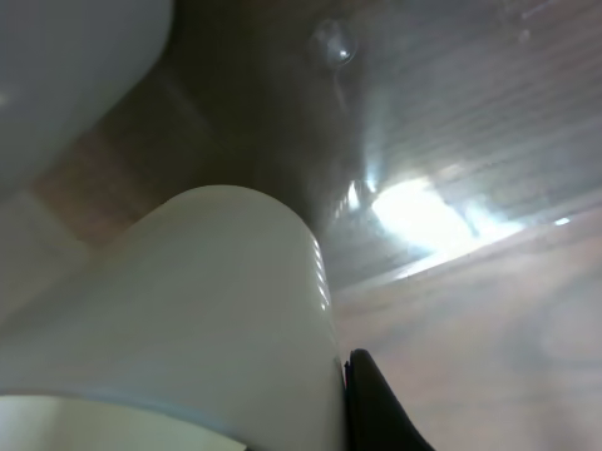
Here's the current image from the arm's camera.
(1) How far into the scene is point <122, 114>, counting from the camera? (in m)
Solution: Looks like 0.12 m.
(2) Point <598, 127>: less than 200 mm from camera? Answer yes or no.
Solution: yes
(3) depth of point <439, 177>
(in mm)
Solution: The camera is 120 mm from point <439, 177>.
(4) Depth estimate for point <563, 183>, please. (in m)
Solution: About 0.12 m.
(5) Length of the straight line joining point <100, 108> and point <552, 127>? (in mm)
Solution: Roughly 126 mm in a straight line.
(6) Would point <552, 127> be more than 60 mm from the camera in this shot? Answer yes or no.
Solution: yes
